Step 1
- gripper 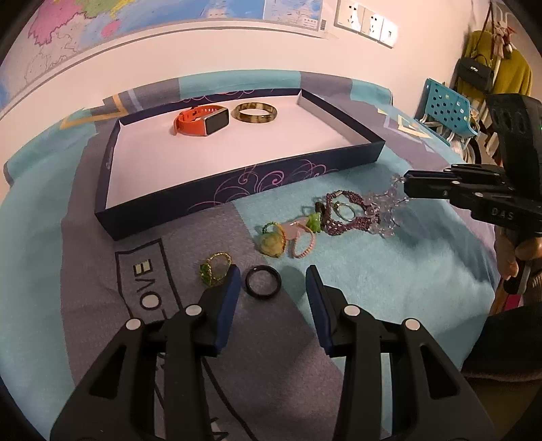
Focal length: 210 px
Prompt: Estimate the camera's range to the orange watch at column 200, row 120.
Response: around 8.2 in

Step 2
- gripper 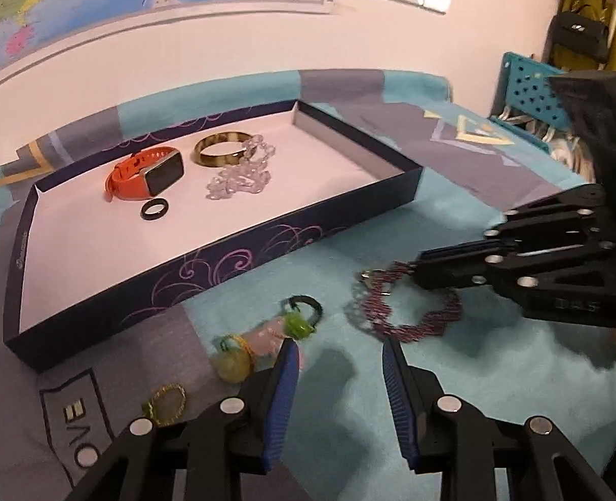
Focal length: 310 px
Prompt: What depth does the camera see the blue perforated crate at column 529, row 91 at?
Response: around 24.5 in

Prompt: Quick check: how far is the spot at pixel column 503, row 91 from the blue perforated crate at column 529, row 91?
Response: around 3.8 in

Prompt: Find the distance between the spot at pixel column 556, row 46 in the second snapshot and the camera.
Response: around 27.7 in

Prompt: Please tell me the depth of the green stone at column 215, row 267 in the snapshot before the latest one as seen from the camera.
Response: around 5.1 in

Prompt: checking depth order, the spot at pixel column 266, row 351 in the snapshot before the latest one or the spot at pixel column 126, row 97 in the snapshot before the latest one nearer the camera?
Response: the spot at pixel column 266, row 351 in the snapshot before the latest one

